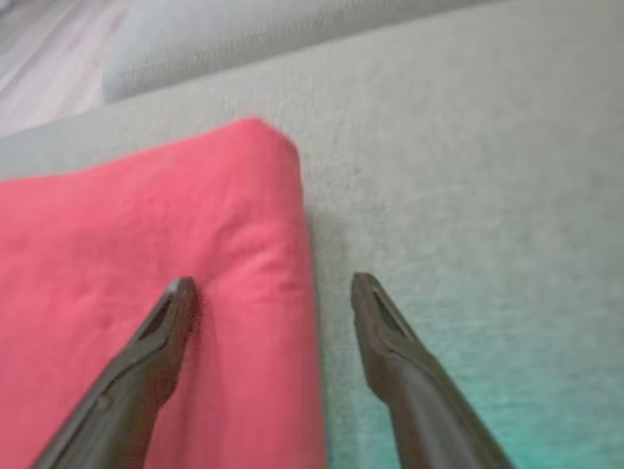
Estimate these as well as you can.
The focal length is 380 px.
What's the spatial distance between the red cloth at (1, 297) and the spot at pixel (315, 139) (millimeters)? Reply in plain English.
The straight-line distance between the red cloth at (1, 297) and the spot at pixel (315, 139) is 133 millimeters.
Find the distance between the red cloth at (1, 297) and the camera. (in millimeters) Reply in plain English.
The depth at the red cloth at (1, 297) is 104 millimeters.
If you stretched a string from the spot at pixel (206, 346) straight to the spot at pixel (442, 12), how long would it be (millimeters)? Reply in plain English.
The Euclidean distance from the spot at pixel (206, 346) to the spot at pixel (442, 12) measures 394 millimeters.
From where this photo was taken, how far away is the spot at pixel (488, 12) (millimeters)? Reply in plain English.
Seen from the camera, the spot at pixel (488, 12) lies at a depth of 240 millimeters.
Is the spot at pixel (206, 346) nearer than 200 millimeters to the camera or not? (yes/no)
Yes.
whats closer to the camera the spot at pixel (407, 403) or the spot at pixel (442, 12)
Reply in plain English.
In the comparison between the spot at pixel (407, 403) and the spot at pixel (442, 12), the closer to the camera is the spot at pixel (407, 403).
